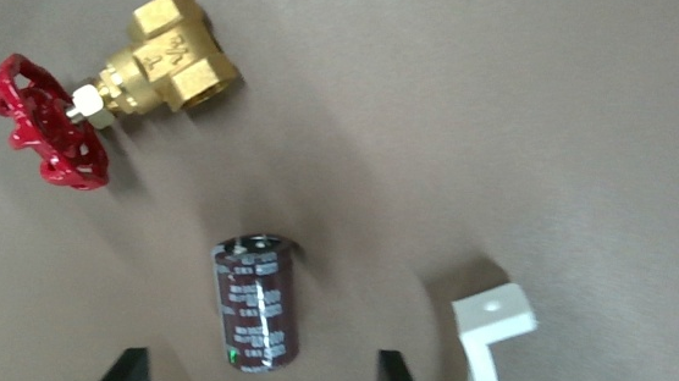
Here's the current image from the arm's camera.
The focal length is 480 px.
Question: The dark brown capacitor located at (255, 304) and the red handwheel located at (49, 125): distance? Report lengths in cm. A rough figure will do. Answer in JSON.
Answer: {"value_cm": 9}

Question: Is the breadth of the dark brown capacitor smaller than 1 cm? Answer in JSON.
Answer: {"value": false}

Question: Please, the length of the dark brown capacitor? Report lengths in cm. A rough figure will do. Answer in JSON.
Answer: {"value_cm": 5}

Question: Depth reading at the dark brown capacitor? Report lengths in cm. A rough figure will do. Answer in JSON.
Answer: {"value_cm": 17}

